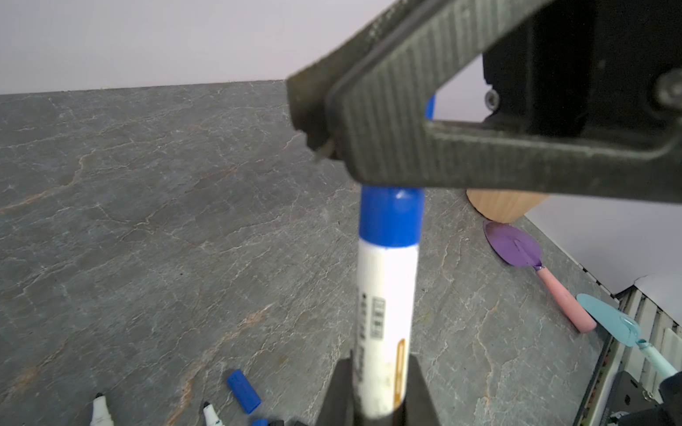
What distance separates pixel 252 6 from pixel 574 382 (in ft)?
2.365

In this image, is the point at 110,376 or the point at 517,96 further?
the point at 110,376

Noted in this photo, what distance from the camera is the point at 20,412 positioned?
0.793 feet

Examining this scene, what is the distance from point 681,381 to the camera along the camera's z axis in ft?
0.866

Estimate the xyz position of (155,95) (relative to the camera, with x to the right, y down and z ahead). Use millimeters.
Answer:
(-286, -173, 490)

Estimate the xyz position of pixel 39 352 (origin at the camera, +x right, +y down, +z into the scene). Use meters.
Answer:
(-0.239, 0.104, 0.265)

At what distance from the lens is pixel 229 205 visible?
39.7 centimetres

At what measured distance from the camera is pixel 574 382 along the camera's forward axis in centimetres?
36.0

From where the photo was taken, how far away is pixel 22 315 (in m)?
0.278

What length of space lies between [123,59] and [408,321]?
57.7cm

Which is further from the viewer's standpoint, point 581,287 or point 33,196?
point 581,287

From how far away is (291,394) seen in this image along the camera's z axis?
0.934 ft

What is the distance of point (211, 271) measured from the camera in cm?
33.9

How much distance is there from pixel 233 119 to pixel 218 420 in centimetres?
39.8

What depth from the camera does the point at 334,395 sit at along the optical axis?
68 millimetres

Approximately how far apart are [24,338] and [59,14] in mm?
374

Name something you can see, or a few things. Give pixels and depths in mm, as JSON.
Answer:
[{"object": "white pen", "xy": [386, 304], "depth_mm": 59}, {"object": "blue pen cap", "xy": [391, 217], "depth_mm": 55}]

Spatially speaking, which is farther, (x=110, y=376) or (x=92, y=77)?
(x=92, y=77)
